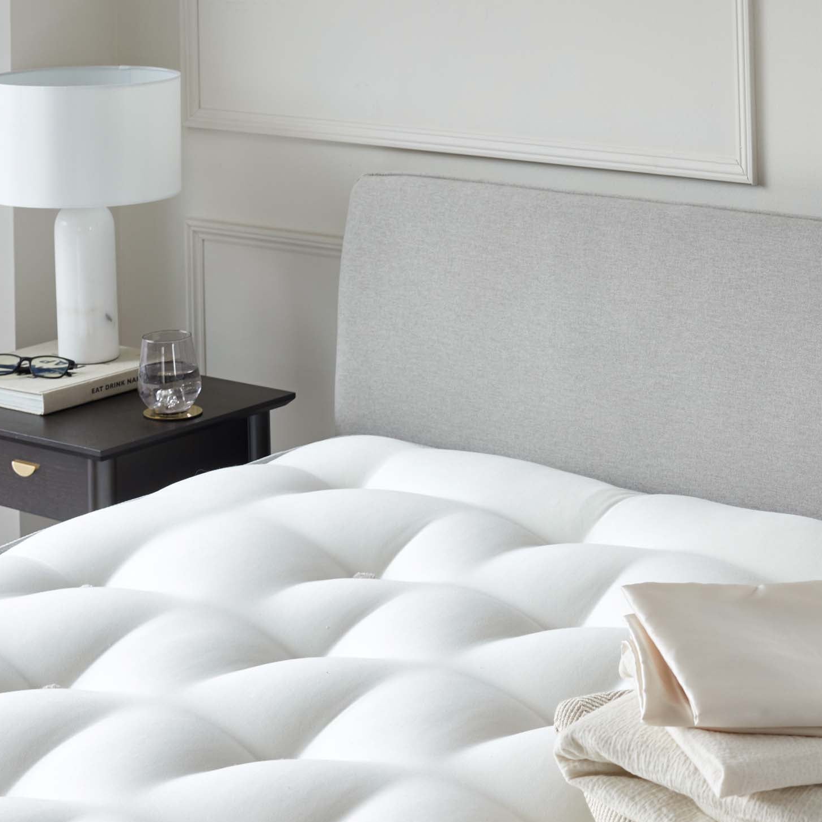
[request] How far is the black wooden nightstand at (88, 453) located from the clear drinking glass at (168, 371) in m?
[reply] 0.17 m.
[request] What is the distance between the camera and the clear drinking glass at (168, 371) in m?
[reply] 2.89 m.
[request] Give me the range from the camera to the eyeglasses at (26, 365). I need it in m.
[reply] 3.04 m.
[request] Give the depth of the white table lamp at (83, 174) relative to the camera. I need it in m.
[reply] 2.85 m.
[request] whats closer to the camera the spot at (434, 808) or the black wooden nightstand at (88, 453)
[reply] The spot at (434, 808).
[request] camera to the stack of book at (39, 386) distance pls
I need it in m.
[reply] 2.94 m.
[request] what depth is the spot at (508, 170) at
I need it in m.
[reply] 2.88 m.
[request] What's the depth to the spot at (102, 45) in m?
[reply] 3.26 m.
